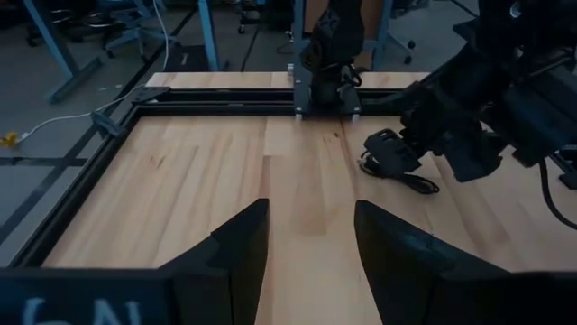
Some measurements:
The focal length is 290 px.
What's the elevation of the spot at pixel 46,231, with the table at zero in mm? Roughly 17 mm
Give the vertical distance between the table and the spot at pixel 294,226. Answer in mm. Roughly 0 mm
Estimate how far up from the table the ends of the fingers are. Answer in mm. Roughly 231 mm
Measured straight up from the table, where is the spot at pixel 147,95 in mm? Roughly 19 mm
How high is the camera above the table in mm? Roughly 320 mm
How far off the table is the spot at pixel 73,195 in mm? Roughly 17 mm
